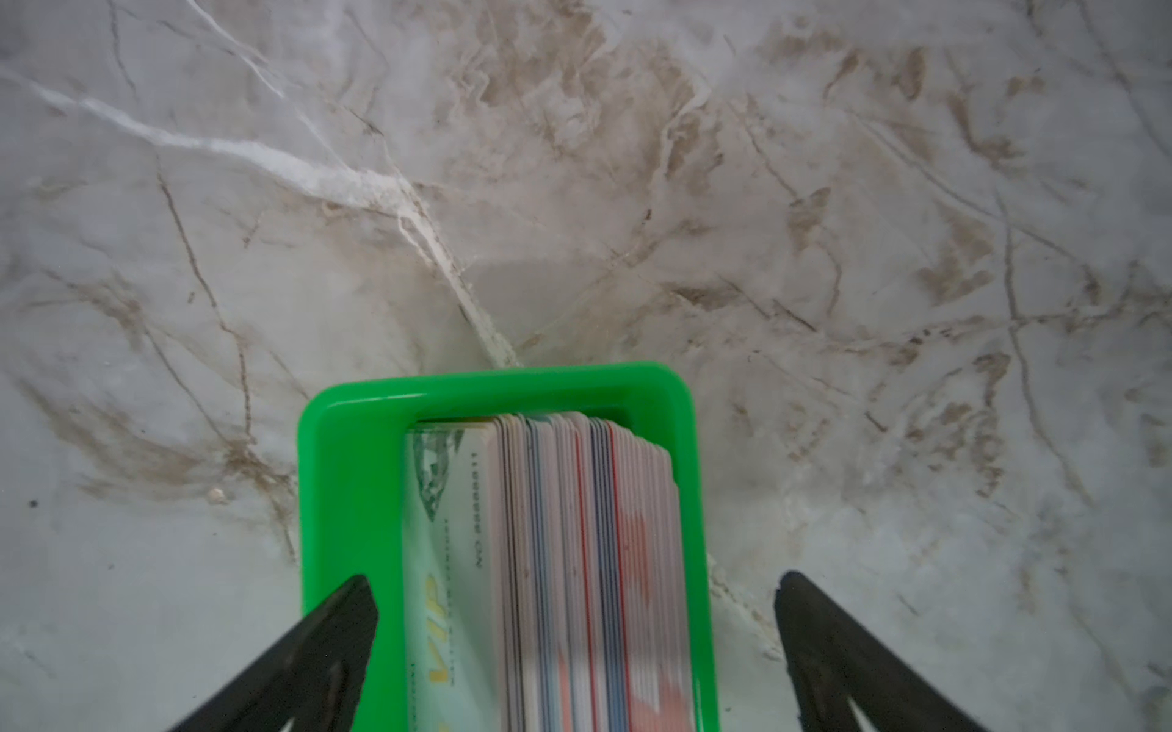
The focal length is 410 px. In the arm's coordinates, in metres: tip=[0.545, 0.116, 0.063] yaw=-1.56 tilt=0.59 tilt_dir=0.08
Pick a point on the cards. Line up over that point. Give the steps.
Cards: pixel (570, 570)
Going straight down, the gripper lands at: (580, 591)
Offset right in the picture ≈ -0.003 m
Offset up in the picture ≈ 0.005 m
Picture right, in the arm's axes = (cos(yaw), sin(yaw)) = (cos(-1.56), sin(-1.56)) = (0.011, -1.000)
Picture up, in the arm's axes = (-sin(yaw), cos(yaw)) = (1.000, 0.011)
Move = offset right · picture right + offset up · picture up = -0.003 · (0.011, -1.000) + 0.005 · (1.000, 0.011) = (0.005, 0.003) m
Target = tip + move = (0.545, 0.116) + (0.005, 0.003) = (0.550, 0.119) m
Distance to move = √(0.005² + 0.003²) = 0.006 m
Lined up before moving (within 0.02 m)? 0.006 < 0.02, so yes
